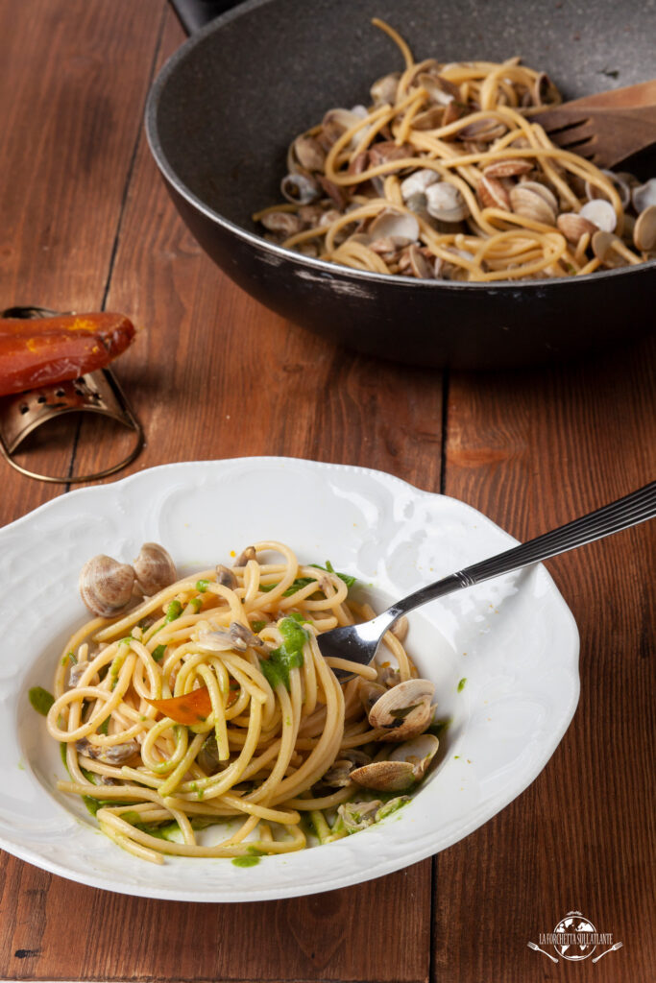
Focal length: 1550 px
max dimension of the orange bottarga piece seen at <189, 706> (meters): 0.031
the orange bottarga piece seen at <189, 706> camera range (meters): 0.586
